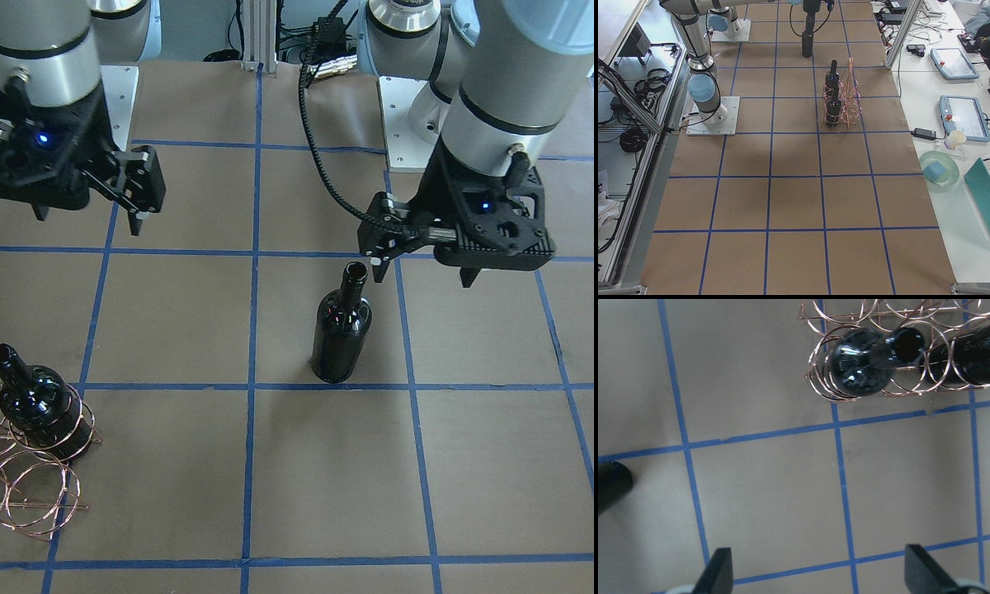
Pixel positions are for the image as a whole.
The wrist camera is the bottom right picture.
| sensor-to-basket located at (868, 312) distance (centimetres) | 44.3 |
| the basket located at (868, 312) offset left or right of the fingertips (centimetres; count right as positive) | +10.1 |
